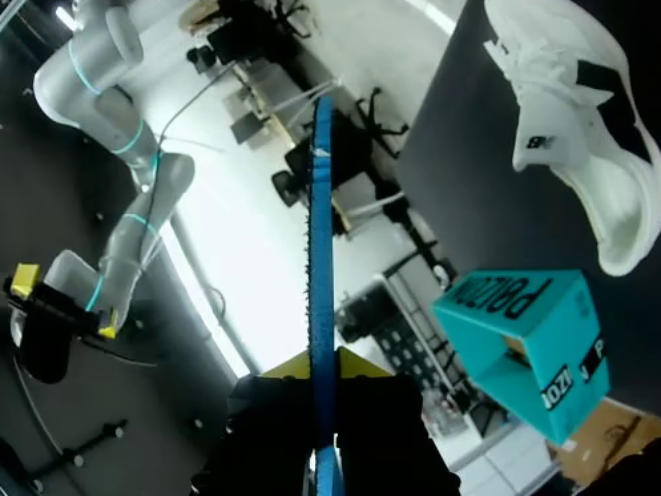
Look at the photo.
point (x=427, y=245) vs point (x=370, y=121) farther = point (x=427, y=245)
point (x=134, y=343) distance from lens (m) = 2.34
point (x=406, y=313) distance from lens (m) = 2.59
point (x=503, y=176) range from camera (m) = 0.39
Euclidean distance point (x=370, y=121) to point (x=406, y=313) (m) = 1.78
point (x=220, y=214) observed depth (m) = 3.20
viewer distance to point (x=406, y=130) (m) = 2.01
